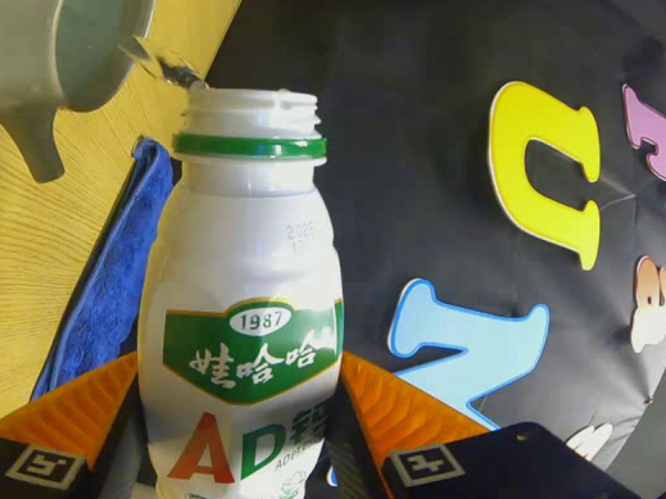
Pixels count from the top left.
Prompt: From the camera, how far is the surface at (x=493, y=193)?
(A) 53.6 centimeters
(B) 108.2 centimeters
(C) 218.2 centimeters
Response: (A)

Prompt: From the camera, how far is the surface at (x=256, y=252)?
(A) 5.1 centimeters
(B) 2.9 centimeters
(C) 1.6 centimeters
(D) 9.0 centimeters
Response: (D)

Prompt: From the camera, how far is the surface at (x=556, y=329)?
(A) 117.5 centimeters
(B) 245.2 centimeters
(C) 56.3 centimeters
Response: (C)

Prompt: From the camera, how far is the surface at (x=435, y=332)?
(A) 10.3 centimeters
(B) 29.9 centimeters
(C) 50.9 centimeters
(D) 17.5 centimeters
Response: (C)

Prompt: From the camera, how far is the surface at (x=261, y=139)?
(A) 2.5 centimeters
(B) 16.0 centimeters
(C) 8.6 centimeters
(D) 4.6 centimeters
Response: (C)

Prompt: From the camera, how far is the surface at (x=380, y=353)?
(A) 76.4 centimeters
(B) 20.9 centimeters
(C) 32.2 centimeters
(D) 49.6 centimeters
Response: (D)

